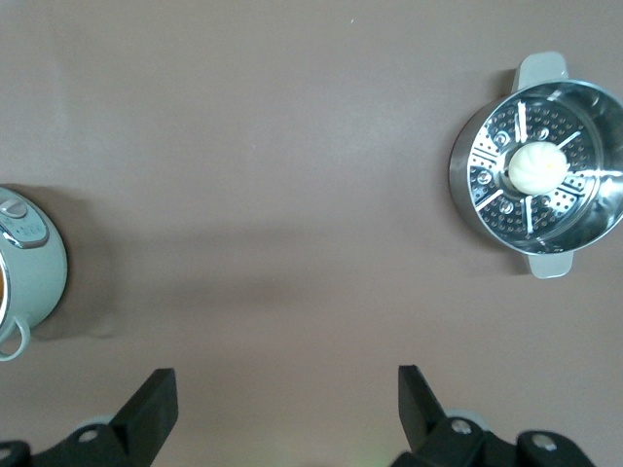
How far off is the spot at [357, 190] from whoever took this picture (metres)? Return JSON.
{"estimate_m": 0.592}

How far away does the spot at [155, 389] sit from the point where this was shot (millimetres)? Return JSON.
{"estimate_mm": 131}

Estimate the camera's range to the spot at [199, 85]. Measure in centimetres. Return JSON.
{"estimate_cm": 57.1}

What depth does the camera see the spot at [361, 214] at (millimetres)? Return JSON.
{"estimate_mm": 598}

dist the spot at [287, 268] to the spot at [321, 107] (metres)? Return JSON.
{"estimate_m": 0.258}

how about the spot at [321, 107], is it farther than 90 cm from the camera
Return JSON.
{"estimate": false}

